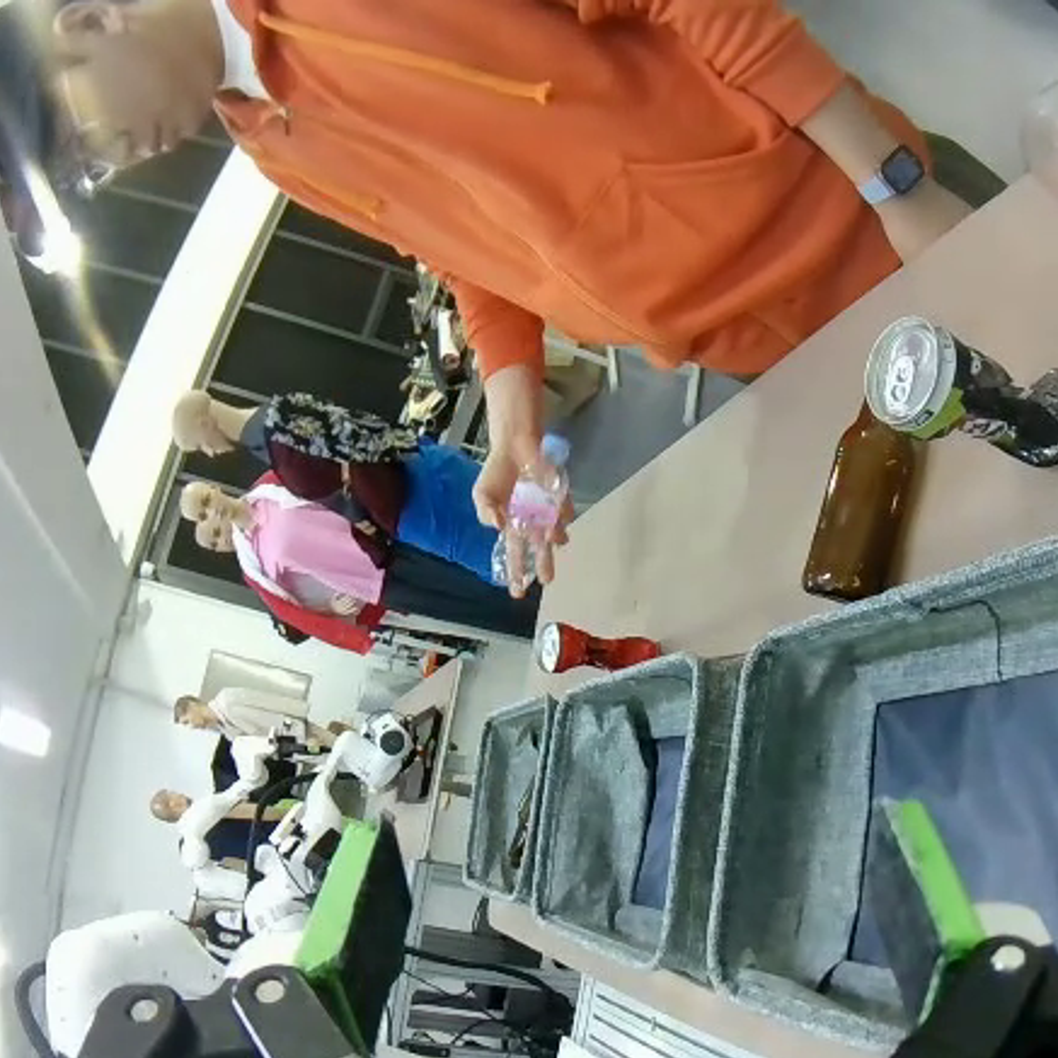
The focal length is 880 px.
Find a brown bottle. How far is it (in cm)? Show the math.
Location: (858, 521)
Edges: (823, 495), (901, 516)
Apparent span = √((901 − 823)² + (516 − 495)²) = 81 px
Actual span ≈ 5.4 cm
Distance = focal length × actual span ÷ apparent span = 880 × 5.4 ÷ 81 = 58.7 cm
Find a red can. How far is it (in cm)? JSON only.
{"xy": [567, 647], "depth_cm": 85.0}
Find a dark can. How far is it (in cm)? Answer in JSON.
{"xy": [933, 386], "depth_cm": 38.8}
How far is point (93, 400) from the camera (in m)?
4.837
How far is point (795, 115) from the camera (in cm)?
62.1
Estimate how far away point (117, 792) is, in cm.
512.3
